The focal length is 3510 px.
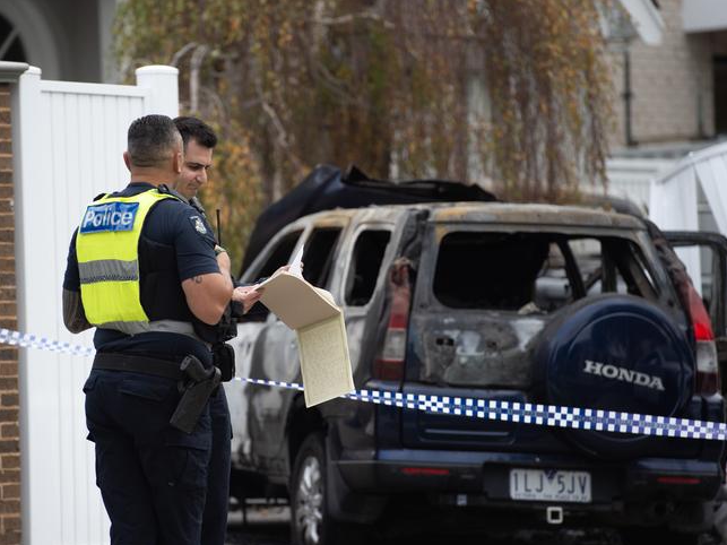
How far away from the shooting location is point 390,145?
30.7 m

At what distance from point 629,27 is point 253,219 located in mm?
20028

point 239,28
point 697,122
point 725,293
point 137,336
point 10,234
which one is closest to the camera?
point 137,336

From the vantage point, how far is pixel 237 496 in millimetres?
20843

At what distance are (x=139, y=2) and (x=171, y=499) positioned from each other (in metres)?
17.4

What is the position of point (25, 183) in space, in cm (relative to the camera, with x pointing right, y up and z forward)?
(-153, 40, 1583)

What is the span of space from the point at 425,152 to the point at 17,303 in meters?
14.5

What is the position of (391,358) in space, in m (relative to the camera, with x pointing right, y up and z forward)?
(0.13, -0.40, 16.17)

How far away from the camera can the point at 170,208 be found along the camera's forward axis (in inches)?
441

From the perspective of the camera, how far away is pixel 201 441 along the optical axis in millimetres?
11422

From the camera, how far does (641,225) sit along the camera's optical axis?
17.4 metres

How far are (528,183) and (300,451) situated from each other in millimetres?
13244

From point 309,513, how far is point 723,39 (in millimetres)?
42605

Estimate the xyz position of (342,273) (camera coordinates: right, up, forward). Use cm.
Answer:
(-11, 0, 1764)

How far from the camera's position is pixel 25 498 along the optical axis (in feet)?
52.1

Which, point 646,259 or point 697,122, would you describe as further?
point 697,122

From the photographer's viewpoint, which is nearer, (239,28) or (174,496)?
(174,496)

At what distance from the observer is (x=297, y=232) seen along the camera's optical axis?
19.6m

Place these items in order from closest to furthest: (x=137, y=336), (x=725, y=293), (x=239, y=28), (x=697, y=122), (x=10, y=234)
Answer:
(x=137, y=336) → (x=10, y=234) → (x=725, y=293) → (x=239, y=28) → (x=697, y=122)

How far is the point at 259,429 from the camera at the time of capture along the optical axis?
62.2 feet

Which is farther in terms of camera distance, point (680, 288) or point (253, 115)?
point (253, 115)

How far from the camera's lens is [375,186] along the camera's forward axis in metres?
23.6

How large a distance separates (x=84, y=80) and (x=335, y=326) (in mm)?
20038
